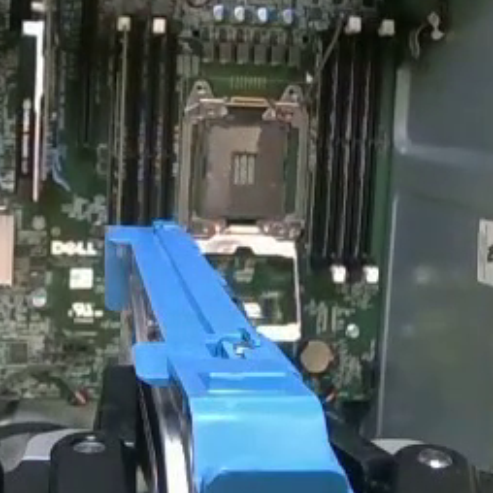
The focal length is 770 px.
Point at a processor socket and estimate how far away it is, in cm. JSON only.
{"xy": [241, 144], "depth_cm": 46.4}
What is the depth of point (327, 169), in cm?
47.1
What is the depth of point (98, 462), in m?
0.108
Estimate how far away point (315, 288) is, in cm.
47.8
